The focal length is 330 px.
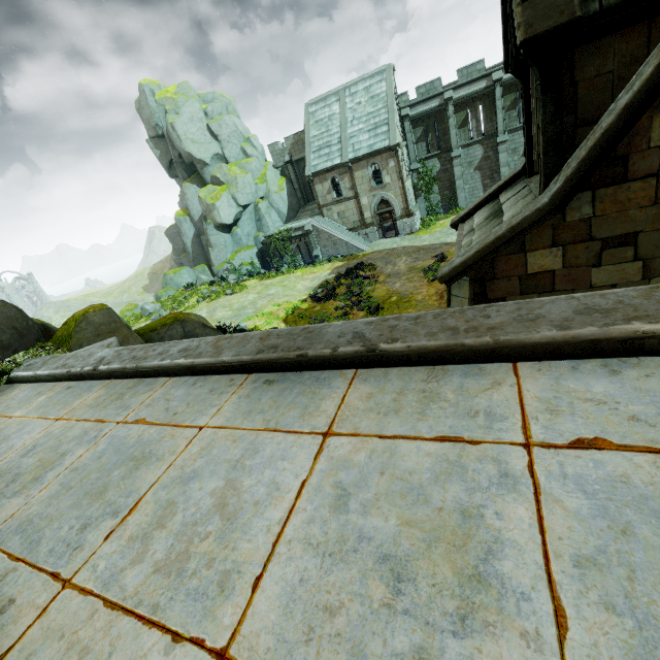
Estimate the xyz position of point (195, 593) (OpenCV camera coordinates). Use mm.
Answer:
(-709, 1389, 1739)

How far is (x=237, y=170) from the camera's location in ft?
109

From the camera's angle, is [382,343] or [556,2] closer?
[382,343]

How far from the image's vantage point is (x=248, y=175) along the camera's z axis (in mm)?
33562

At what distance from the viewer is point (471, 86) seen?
2730 cm

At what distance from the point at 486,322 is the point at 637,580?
176 cm

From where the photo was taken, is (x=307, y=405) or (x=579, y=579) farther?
(x=307, y=405)

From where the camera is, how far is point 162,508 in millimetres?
2332

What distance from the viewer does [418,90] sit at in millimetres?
31578

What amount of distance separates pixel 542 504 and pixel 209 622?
1.71 metres

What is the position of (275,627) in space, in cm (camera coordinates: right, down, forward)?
(-24, 134, 149)

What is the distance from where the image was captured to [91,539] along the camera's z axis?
2287 millimetres

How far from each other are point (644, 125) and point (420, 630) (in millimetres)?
6733

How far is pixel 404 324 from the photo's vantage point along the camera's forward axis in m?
3.09

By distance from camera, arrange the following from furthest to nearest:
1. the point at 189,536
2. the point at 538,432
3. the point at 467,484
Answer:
1. the point at 189,536
2. the point at 538,432
3. the point at 467,484

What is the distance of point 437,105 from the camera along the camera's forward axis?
2858cm

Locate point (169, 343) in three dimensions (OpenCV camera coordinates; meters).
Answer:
(-2.31, 0.20, 4.75)

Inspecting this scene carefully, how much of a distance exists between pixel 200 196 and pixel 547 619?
37.6 m

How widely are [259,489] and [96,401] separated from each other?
11.1ft

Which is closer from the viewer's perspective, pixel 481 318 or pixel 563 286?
pixel 481 318

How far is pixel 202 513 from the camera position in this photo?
2.19 metres

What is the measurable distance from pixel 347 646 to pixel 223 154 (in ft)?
132

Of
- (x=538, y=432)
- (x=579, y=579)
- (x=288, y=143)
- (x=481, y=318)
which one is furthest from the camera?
(x=288, y=143)
